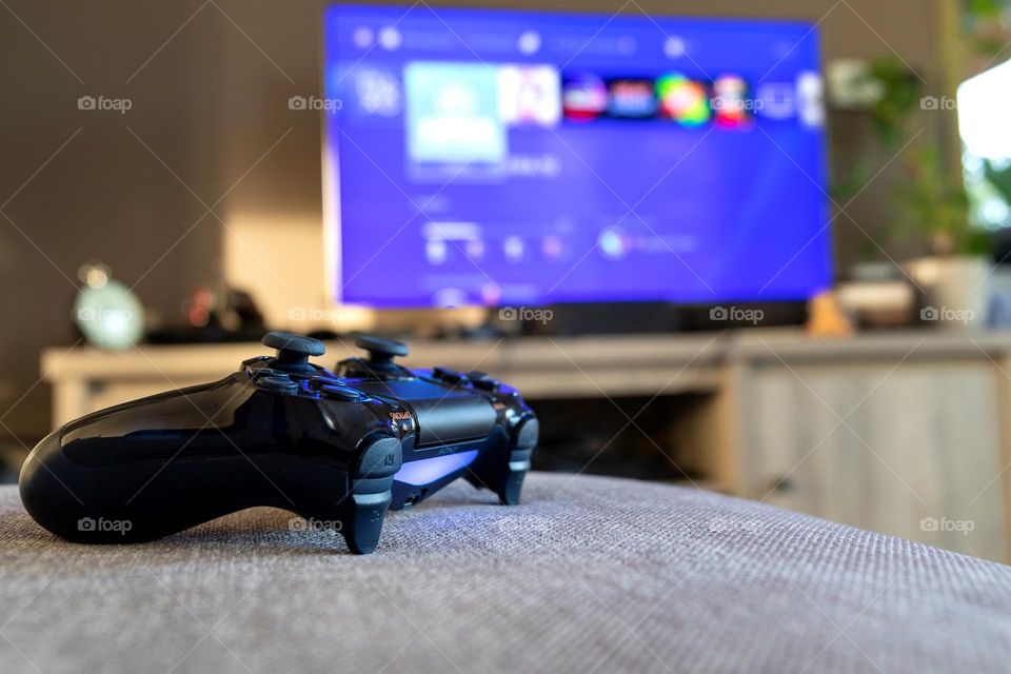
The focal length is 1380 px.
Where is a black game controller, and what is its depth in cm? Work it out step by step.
Location: (281, 447)
Edge pixels: (20, 480), (534, 417)
Size in the image = sqrt((534 - 20)^2 + (480 - 417)^2) = 518 px
Real size ≈ 14.8 cm
Depth = focal length * real size / size in the image = 1380 * 14.8 / 518 = 39.4 cm
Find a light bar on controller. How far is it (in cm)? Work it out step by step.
Location: (434, 468)
Edge pixels: (393, 478), (476, 455)
Size in the image = sqrt((476 - 393)^2 + (478 - 455)^2) = 86 px
Real size ≈ 2.7 cm
Depth = focal length * real size / size in the image = 1380 * 2.7 / 86 = 43.3 cm
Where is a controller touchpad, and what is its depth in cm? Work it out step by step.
Location: (440, 410)
Edge pixels: (357, 384), (493, 428)
Size in the image = sqrt((493 - 357)^2 + (428 - 384)^2) = 143 px
Real size ≈ 4.5 cm
Depth = focal length * real size / size in the image = 1380 * 4.5 / 143 = 43.4 cm
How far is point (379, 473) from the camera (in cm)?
39.1
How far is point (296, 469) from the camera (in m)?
0.390
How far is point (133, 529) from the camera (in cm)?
39.3
